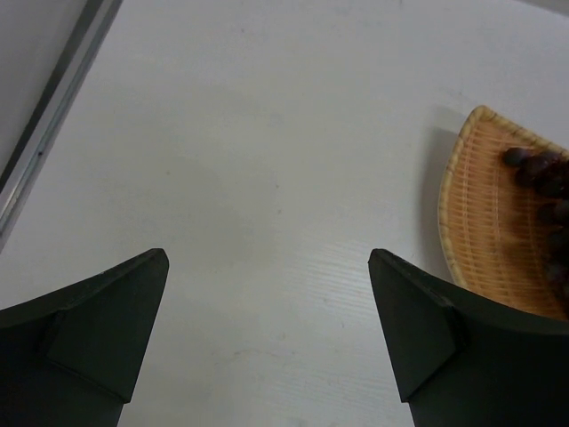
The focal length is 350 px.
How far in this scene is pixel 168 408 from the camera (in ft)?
0.849

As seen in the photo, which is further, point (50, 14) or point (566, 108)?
point (566, 108)

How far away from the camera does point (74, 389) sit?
8.5 cm

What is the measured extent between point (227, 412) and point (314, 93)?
0.992 ft

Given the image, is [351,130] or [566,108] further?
[566,108]

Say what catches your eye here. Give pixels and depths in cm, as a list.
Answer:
- bowl (484, 223): 33.0 cm

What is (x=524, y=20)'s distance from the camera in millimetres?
433

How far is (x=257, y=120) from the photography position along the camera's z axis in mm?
339

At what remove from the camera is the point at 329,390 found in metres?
0.278

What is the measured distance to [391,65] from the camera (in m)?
0.383

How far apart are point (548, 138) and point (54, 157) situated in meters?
0.508

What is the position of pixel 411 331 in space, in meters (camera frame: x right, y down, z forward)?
(0.040, 0.034, 0.104)

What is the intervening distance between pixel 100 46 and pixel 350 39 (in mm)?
263

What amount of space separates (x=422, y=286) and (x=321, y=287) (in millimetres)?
208

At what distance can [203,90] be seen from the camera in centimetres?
34.0

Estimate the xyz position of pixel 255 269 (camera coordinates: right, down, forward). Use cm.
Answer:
(-1.9, 4.3, 29.8)

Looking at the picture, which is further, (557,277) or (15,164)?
(15,164)

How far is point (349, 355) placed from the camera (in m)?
0.289
